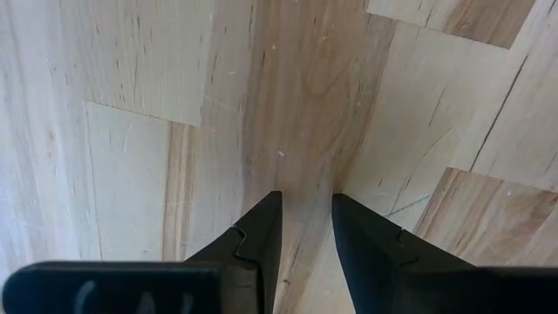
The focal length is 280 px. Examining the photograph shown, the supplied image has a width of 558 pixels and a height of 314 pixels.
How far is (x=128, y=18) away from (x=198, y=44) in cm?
2.3

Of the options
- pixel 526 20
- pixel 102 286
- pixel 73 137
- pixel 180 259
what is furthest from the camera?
pixel 180 259

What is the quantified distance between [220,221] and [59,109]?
74 millimetres

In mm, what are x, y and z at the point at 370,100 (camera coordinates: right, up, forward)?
(30, 19, 93)

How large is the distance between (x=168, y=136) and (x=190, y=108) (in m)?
0.01

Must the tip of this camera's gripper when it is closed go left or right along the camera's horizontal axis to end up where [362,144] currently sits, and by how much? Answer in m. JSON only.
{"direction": "right", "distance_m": 0.018}

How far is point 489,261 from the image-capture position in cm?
11.4

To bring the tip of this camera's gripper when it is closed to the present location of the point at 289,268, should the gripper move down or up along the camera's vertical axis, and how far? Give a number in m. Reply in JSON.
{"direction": "down", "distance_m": 0.029}

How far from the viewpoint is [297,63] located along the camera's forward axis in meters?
0.09

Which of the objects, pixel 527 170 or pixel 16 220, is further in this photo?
pixel 16 220

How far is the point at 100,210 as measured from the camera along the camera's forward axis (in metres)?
0.12

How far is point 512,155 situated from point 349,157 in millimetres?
55

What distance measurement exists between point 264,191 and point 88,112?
0.07m

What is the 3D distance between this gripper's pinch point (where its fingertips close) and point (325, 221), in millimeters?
10

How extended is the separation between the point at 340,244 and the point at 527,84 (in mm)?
77

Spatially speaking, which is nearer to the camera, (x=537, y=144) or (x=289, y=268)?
(x=537, y=144)

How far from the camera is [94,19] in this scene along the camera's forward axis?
3.54 inches

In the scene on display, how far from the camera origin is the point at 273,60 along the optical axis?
0.09 m

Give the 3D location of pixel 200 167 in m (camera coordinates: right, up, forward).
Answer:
(-0.031, -0.003, 0.109)

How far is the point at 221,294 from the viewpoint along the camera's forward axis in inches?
1.37

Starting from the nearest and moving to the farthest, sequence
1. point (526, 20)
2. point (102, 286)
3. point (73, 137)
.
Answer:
1. point (102, 286)
2. point (526, 20)
3. point (73, 137)

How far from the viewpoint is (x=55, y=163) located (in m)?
0.11

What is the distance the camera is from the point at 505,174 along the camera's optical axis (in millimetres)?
99

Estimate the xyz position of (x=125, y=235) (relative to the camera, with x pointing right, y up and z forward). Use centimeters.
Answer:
(-7.0, -3.4, 12.6)

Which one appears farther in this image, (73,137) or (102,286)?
(73,137)

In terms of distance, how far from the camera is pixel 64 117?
0.344 ft

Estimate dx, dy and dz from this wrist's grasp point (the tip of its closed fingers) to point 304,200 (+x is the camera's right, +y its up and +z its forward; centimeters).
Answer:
(-0.1, 0.3, 0.1)
